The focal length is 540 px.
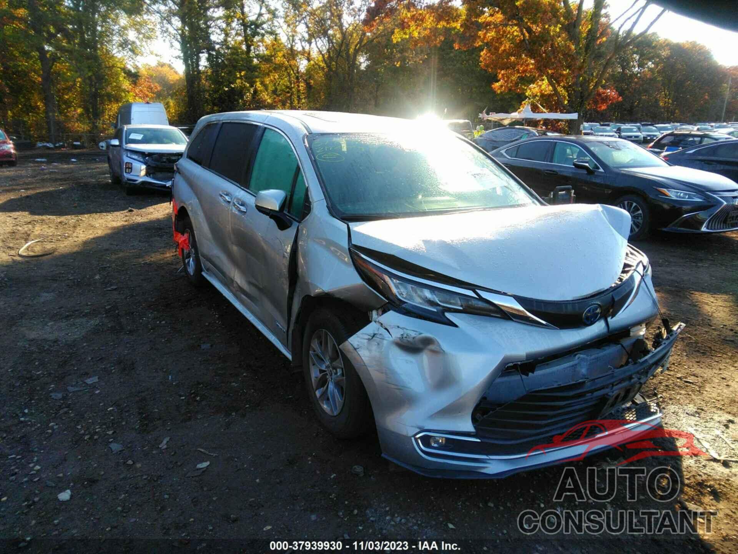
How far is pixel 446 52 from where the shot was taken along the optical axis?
47781mm

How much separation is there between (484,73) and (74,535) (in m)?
49.5

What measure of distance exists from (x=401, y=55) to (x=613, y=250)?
122 ft

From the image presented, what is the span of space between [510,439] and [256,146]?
2.99 metres

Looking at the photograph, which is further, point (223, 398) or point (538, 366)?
point (223, 398)

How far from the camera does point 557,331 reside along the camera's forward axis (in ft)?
8.14

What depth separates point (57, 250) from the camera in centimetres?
767

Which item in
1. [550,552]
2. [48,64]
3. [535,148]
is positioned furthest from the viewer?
[48,64]

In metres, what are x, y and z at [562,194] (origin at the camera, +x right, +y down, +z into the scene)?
(1.56, -0.66, 4.33)

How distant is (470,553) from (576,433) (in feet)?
2.42

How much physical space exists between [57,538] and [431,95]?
165 feet

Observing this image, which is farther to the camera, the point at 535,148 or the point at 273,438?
the point at 535,148

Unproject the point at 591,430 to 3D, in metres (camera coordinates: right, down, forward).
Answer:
(1.06, 0.73, 2.57)

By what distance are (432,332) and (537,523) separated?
3.41 ft

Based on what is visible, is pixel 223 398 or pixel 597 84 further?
pixel 597 84

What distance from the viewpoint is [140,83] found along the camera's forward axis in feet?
142

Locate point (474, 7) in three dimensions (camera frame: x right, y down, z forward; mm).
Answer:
(3091, -7929, 15812)

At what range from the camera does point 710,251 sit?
800 centimetres

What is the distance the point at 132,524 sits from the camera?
252cm

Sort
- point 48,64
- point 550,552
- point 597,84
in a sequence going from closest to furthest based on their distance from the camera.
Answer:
point 550,552, point 597,84, point 48,64

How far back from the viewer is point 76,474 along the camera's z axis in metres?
2.88

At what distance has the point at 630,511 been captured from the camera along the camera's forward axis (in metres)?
2.60

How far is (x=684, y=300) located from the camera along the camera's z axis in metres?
5.64
